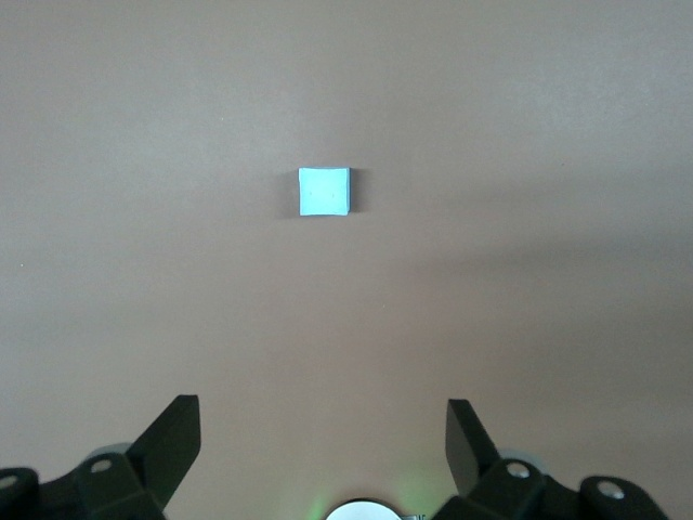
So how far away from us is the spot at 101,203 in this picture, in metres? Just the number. 0.60
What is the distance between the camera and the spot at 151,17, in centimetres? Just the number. 54
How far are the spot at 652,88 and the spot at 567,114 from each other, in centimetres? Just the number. 11
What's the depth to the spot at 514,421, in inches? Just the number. 26
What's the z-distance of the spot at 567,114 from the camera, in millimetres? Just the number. 551
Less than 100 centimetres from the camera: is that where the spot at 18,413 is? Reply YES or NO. YES.
